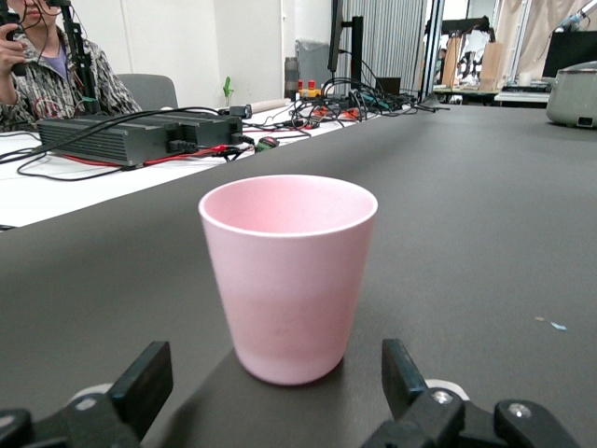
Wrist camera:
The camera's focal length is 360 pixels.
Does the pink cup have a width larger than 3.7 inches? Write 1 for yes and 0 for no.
0
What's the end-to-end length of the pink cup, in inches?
4.0 inches.
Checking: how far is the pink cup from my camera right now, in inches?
5.3 inches.
